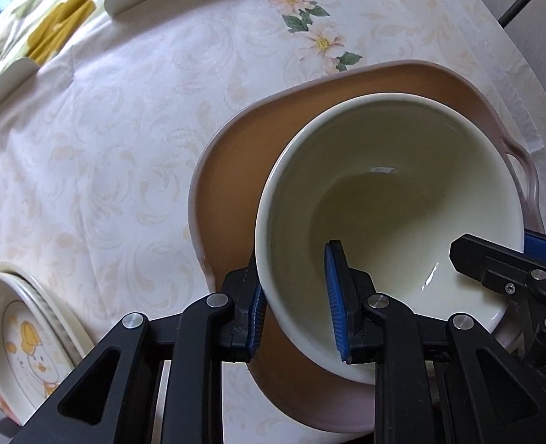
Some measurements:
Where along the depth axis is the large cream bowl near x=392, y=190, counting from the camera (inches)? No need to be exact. It's 5 in away.
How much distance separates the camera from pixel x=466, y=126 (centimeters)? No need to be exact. That's 9 cm.
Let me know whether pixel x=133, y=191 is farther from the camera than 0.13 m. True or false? True.
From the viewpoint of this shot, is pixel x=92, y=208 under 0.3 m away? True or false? True.
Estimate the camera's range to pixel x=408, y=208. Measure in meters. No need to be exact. Depth: 0.13 m.
